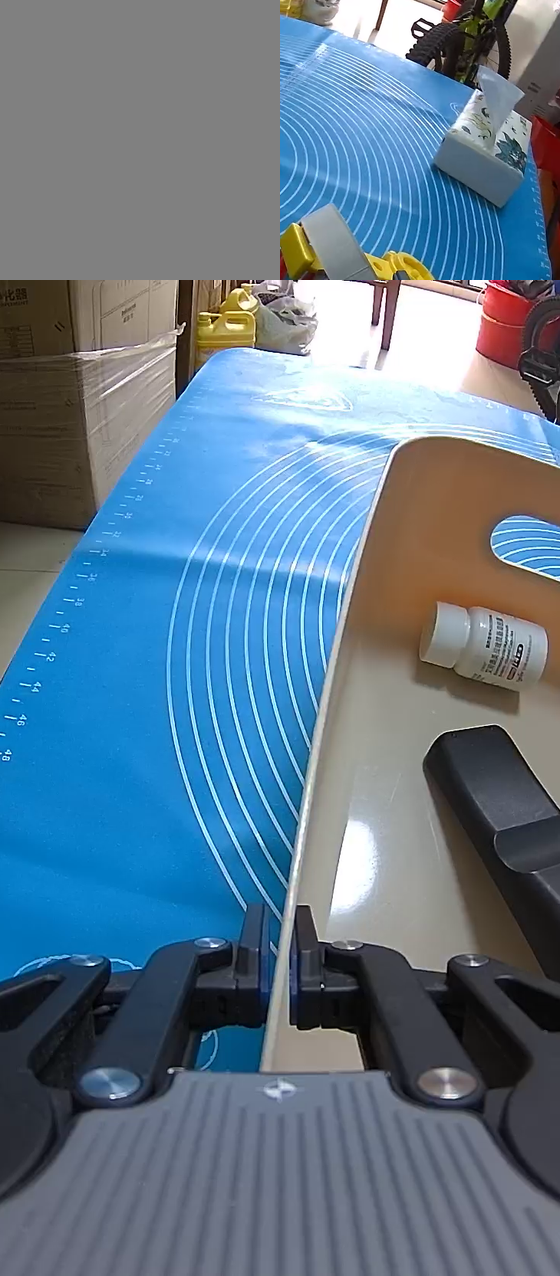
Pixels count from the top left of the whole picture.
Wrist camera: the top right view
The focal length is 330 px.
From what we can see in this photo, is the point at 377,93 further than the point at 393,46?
No

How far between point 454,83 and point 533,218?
0.267m

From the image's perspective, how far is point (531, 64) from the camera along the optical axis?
132.6 centimetres

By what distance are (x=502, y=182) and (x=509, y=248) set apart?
6.6 cm

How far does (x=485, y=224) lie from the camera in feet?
1.039

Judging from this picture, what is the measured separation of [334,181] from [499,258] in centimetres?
16.8

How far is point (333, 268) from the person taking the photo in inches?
4.71

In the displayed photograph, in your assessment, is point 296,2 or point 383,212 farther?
point 296,2

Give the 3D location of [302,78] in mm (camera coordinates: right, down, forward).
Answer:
(-140, -79, 384)

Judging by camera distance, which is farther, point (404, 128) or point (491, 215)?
point (404, 128)

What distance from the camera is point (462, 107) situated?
48.7 centimetres

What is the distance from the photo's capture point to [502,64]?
134.6 cm

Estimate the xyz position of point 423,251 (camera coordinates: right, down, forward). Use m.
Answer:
(0.004, 0.091, 0.261)

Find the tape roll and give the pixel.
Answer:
(350, 267)

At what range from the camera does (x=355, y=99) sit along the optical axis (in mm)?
390

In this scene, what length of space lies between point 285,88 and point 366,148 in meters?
0.125

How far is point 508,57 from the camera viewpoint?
4.372 ft

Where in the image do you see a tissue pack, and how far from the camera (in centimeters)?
(482, 154), 32.2 centimeters

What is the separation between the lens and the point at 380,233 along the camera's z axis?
25.7cm
